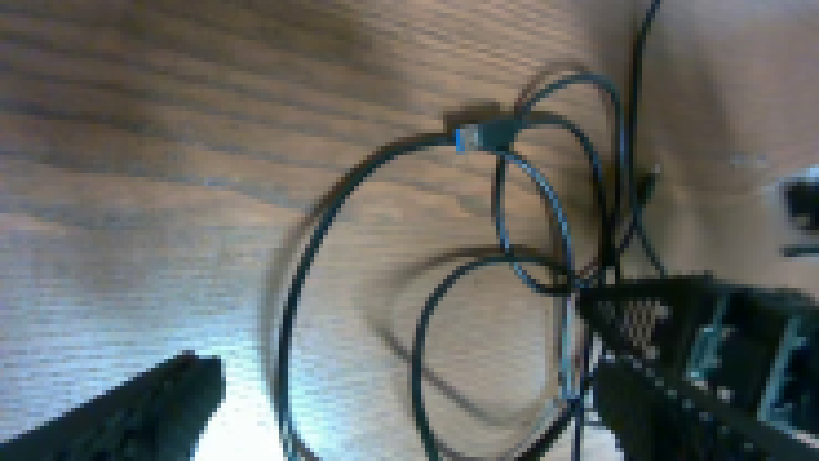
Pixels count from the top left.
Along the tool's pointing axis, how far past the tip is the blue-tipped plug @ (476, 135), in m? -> 0.147 meters.
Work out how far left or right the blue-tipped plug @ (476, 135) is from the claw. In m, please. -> Right: 0.034 meters.
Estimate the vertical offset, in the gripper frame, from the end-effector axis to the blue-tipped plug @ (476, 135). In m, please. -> Up: 0.021 meters.
